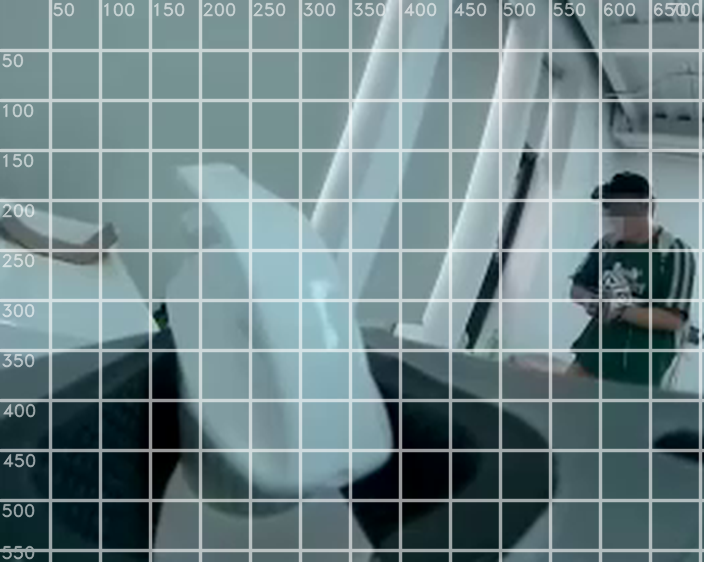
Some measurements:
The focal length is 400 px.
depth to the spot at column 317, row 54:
1.4m
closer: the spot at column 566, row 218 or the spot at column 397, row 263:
the spot at column 397, row 263
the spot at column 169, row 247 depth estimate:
1.3m
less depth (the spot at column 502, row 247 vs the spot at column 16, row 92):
the spot at column 16, row 92
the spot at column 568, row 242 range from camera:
3.3m
